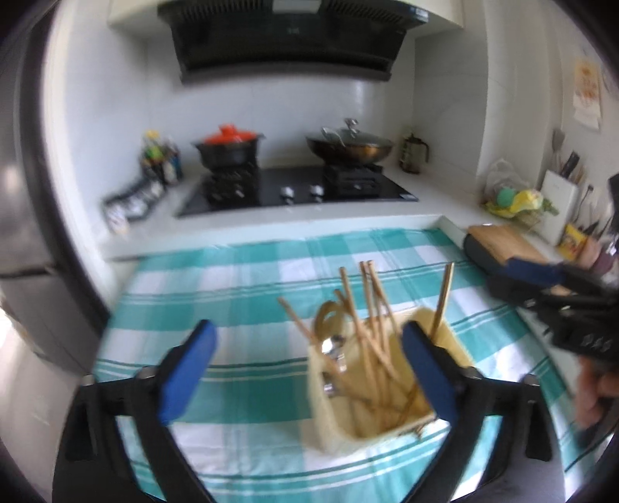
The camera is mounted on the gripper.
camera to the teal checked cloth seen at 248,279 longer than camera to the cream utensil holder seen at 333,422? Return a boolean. true
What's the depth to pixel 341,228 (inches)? Looking through the camera, pixel 341,228 is about 24.1 inches away.
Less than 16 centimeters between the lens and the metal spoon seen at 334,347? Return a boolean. false
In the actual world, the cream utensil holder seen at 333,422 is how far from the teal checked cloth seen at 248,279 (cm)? In the real scene, the cream utensil holder seen at 333,422 and the teal checked cloth seen at 248,279 are separated by 36.5 centimeters, point to point.
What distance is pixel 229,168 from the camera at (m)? Pixel 229,168 has a depth from the camera of 0.722 meters.
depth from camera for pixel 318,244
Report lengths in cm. The depth of pixel 318,244 is 59.0 centimeters.
